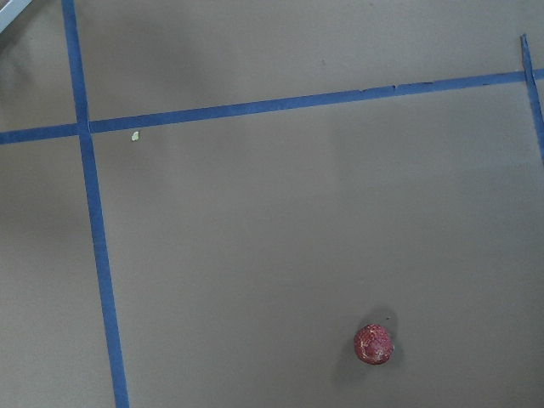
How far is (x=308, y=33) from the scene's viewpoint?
0.344 m

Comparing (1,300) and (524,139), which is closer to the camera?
(1,300)

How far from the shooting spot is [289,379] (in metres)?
0.321

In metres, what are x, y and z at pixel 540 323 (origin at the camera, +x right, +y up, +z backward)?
(0.239, -0.105, -0.352)

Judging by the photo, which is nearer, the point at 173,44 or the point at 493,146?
the point at 173,44

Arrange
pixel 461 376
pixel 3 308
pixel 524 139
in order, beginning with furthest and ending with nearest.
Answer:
1. pixel 524 139
2. pixel 461 376
3. pixel 3 308

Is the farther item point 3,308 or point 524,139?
point 524,139

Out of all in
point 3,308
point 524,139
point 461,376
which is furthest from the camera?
point 524,139

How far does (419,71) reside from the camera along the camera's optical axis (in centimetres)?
35.4

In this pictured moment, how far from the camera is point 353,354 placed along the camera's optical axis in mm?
329

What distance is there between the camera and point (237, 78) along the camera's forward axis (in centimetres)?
33.3

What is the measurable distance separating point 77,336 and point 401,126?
31.7 cm

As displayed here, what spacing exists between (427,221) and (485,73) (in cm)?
14.9

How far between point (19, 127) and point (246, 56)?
0.190 meters

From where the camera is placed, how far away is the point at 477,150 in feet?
1.166

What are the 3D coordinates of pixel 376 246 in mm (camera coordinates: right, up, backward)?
(89, -34, -338)

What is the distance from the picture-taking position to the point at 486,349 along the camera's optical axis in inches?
13.53

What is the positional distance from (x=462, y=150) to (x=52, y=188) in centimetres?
34.8

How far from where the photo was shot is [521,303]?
0.351m

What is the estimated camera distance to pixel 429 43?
35.7 cm

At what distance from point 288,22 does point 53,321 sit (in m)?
0.310

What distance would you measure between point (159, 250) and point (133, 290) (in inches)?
1.44

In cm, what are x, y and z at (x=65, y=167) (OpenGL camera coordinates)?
(-16.4, 3.1, -31.2)
